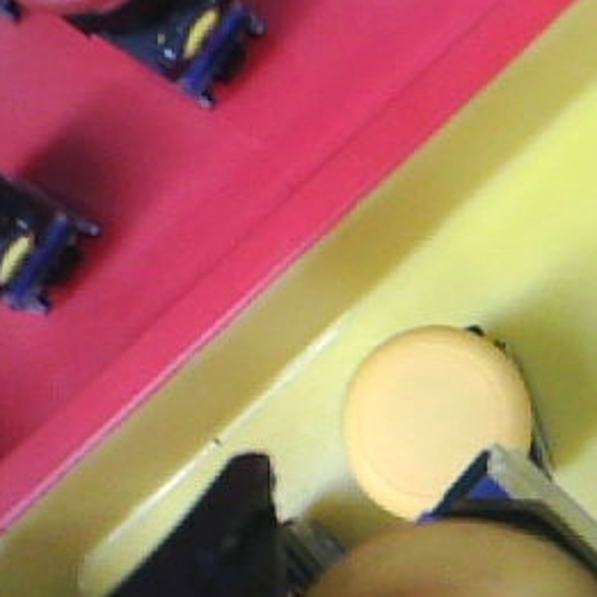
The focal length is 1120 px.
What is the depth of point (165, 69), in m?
0.29
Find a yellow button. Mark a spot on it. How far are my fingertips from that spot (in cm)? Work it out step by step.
Where the fingertips would meet: pixel (472, 536), depth: about 11.7 cm
Yellow button: pixel (438, 396), depth: about 22.3 cm
Forward = object depth - fingertip depth = 22.3 - 11.7 = 10.6 cm
Right of the fingertips: about -0.4 cm
Down from the fingertips: about 0.2 cm
Straight-line distance = sqrt(forward^2 + right^2 + down^2) = sqrt(10.6^2 + (-0.4)^2 + 0.2^2) = 10.6 cm
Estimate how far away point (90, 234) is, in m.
0.32
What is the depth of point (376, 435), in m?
0.22
